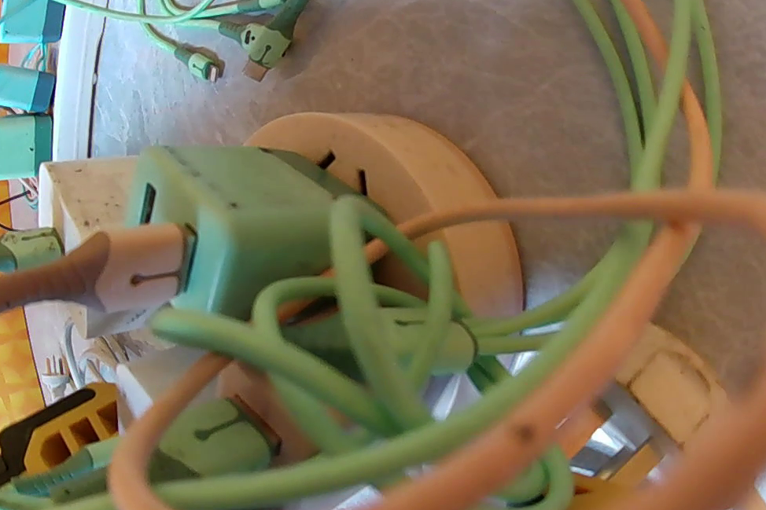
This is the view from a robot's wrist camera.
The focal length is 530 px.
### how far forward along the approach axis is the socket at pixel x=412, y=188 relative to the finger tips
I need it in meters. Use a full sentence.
Along where the gripper points, the separation between its tips and the socket at pixel x=412, y=188 is 0.05 meters.

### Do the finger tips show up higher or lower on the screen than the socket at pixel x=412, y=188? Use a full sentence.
In the 2D image, the finger tips appear lower than the socket at pixel x=412, y=188.

